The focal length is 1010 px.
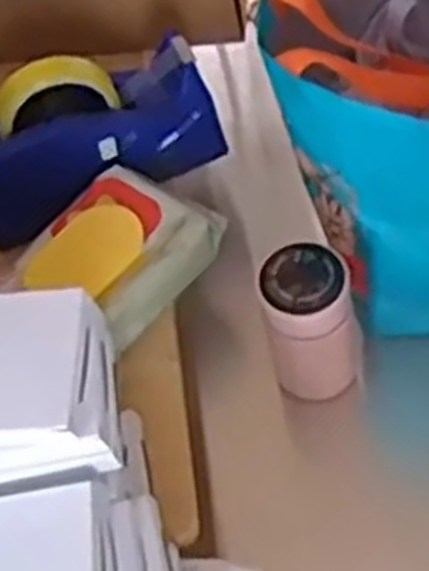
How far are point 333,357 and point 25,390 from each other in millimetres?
290

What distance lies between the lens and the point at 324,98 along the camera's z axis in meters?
0.622

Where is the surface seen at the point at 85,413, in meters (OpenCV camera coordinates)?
(-0.068, 0.068, 0.542)

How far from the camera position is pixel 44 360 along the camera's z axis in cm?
55.1

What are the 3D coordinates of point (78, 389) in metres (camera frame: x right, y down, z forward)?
(-0.073, 0.056, 0.547)

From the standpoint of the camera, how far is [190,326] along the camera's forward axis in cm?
91.3

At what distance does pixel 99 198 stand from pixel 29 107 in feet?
0.284

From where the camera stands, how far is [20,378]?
0.549 m

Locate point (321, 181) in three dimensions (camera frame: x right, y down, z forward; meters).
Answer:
(0.076, -0.073, 0.718)

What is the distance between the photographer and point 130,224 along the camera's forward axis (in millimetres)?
748

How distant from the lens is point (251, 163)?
0.925m

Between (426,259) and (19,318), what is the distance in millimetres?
290

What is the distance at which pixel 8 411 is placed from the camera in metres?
0.543

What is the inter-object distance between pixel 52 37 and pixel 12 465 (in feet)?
1.642

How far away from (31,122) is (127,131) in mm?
72

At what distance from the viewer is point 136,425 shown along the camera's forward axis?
71.5 centimetres

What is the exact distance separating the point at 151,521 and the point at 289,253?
0.690 ft

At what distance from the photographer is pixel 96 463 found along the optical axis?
0.558m
